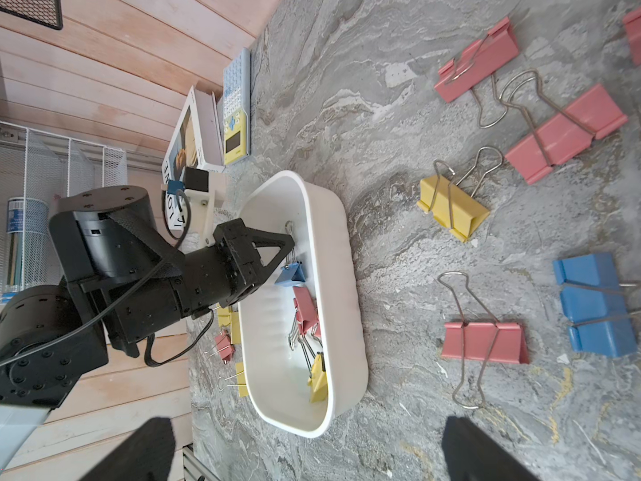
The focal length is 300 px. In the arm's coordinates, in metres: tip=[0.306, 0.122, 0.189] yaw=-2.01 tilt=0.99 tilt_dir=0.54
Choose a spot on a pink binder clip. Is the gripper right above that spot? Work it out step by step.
Pink binder clip: at (483, 341)
Where the gripper would land: (505, 349)
Error right in the picture ≈ -0.014 m
Error up in the picture ≈ 0.002 m
Picture right, in the arm's axes = (cos(yaw), sin(yaw)) = (cos(-2.01), sin(-2.01)) = (-0.425, -0.905)
Picture up, in the arm's axes = (-sin(yaw), cos(yaw)) = (0.905, -0.425)
Move = error right × picture right + error up × picture up = -0.014 × (-0.425, -0.905) + 0.002 × (0.905, -0.425) = (0.008, 0.012) m
New position = tip + move = (0.306, 0.122) + (0.008, 0.012) = (0.314, 0.134) m
Distance to move = √(0.008² + 0.012²) = 0.014 m
Lined up (within 0.02 m)? 0.014 < 0.02, so yes
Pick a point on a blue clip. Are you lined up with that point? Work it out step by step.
Blue clip: at (592, 304)
Where the gripper would land: (505, 349)
Error right in the picture ≈ 0.043 m
Error up in the picture ≈ 0.031 m
Picture right, in the arm's axes = (cos(yaw), sin(yaw)) = (cos(-2.01), sin(-2.01)) = (-0.425, -0.905)
Picture up, in the arm's axes = (-sin(yaw), cos(yaw)) = (0.905, -0.425)
Move = error right × picture right + error up × picture up = 0.043 × (-0.425, -0.905) + 0.031 × (0.905, -0.425) = (0.010, -0.052) m
New position = tip + move = (0.306, 0.122) + (0.010, -0.052) = (0.316, 0.070) m
Distance to move = √(0.010² + (-0.052)²) = 0.053 m
Lined up (within 0.02 m)? 0.053 ≥ 0.02, so no
